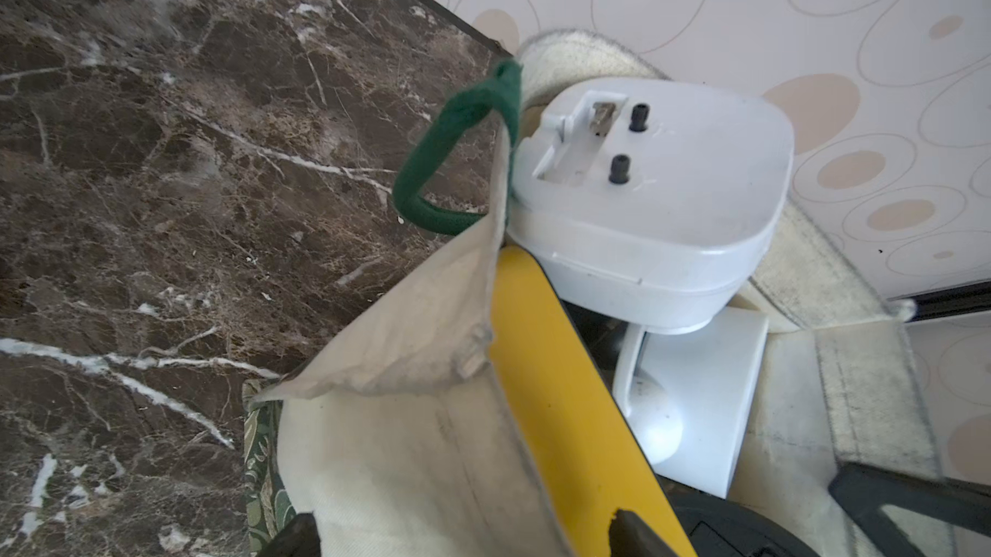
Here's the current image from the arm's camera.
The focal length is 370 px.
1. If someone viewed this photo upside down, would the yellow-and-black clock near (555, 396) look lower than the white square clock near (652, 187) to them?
no
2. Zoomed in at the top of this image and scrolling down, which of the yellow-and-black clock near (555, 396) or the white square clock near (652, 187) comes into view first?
the white square clock
